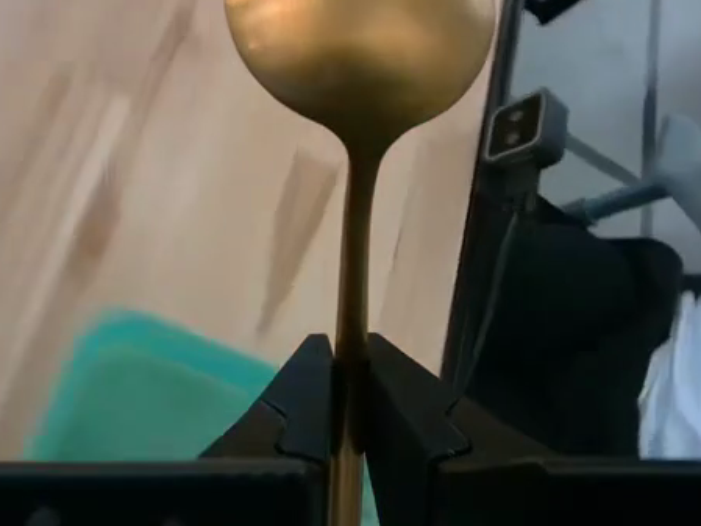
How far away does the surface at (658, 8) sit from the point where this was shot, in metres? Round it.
I'd say 2.19 m.

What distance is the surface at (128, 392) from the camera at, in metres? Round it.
Its depth is about 0.23 m.

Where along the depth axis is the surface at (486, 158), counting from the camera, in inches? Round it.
I'd estimate 14 in.

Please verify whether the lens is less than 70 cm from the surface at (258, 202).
Yes.

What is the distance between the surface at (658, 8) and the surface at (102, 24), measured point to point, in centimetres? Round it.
About 254 cm, straight-line.

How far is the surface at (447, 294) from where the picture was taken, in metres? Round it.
About 0.34 m from the camera.

